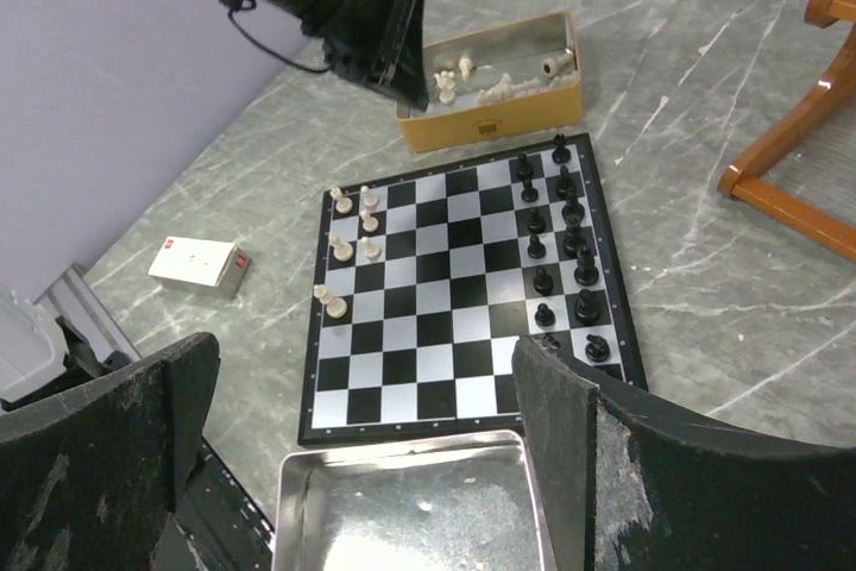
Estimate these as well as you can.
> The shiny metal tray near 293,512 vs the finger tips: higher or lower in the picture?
lower
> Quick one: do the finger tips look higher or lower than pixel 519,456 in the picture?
higher
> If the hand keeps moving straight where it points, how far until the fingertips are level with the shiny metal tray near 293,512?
1.7 in
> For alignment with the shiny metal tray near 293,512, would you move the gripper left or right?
left
